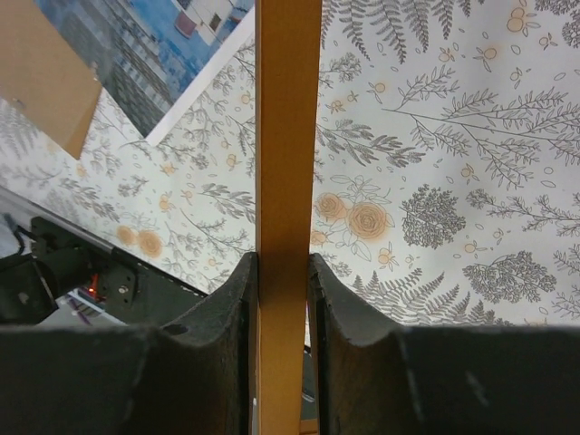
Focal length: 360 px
Input: Depth estimate for pixel (x=294, y=134), please. In inches, please. A rough figure will do.
Output: 5in
Input: How far is pixel (x=542, y=304) to pixel (x=316, y=171) in inches? A rough figure will do.
Output: 10in
Input: How far from the camera would you say pixel (x=168, y=368) is in inches? A rough figure will do.
Output: 2in
Input: distance camera pixel (x=316, y=171)
In inches, please. A rough figure will do.
Output: 14in
